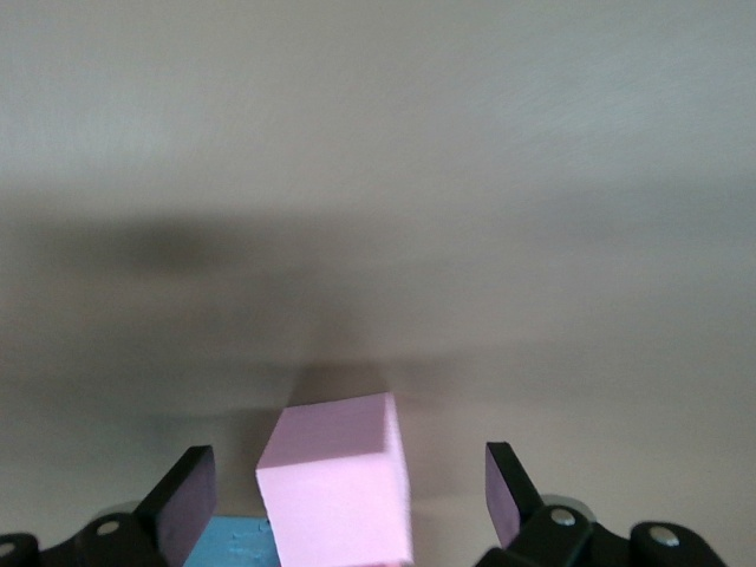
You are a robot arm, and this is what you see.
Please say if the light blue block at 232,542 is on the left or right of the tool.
Confirmed: left.
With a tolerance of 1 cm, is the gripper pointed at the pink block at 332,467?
No.
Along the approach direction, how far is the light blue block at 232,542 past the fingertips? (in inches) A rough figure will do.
4 in in the pointing direction.
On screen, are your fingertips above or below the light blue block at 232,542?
The fingertips appear above the light blue block at 232,542 in the picture.
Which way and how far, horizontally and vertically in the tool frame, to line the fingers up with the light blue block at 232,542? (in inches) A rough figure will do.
Move the gripper 3 in to the left and 4 in down.
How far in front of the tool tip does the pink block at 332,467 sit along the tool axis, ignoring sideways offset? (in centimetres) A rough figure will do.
The pink block at 332,467: 3 cm.
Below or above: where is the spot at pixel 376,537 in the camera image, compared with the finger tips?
In the camera image, the spot at pixel 376,537 is below the finger tips.
